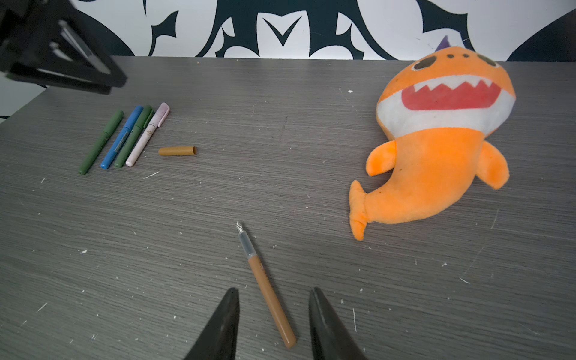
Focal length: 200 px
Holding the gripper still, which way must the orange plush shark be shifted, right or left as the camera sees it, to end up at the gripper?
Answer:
Left
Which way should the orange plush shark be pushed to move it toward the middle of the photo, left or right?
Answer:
Left
